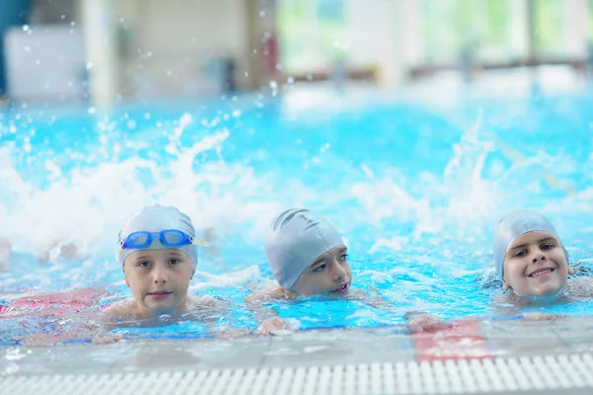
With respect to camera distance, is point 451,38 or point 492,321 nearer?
point 492,321

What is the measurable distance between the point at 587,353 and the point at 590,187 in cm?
520

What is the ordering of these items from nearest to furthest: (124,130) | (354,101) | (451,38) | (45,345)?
(45,345), (124,130), (354,101), (451,38)

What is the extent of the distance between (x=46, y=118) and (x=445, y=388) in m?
13.4

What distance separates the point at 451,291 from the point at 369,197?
311cm

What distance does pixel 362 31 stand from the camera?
1077 inches

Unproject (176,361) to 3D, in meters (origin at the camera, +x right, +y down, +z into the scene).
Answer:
(-0.42, 0.58, 3.08)

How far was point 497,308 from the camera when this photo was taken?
154 inches

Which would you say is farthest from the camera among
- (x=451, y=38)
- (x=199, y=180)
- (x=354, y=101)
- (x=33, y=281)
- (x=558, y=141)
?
(x=451, y=38)

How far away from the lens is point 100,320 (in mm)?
4043

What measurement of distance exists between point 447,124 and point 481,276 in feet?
24.5

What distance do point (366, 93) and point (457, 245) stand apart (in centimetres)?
1355

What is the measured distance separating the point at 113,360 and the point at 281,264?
136 centimetres

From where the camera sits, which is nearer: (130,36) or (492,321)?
(492,321)

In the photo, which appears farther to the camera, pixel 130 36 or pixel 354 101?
pixel 130 36

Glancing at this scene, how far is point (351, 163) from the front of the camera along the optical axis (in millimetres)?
9391

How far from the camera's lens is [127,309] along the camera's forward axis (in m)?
4.11

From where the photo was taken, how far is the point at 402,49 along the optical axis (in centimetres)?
2145

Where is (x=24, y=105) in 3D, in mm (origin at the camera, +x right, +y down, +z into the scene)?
(-5853, -1986, 18734)

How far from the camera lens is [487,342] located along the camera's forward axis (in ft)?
10.3

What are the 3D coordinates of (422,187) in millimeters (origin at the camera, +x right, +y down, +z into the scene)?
(1169, -96, 8086)

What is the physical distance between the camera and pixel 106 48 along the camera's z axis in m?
19.8

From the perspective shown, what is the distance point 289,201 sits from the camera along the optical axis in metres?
7.68
